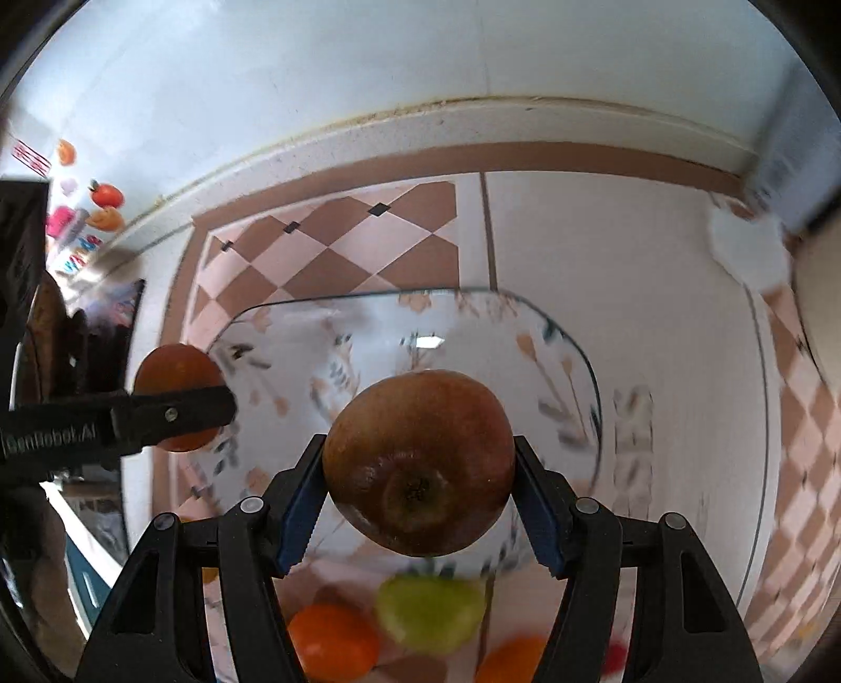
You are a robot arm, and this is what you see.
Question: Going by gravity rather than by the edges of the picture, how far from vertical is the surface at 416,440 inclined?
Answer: 82 deg

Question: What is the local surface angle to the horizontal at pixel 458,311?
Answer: 41 deg

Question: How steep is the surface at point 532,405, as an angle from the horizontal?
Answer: 12 deg

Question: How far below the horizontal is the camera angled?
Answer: 70 deg

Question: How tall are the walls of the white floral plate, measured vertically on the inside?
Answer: 2 cm

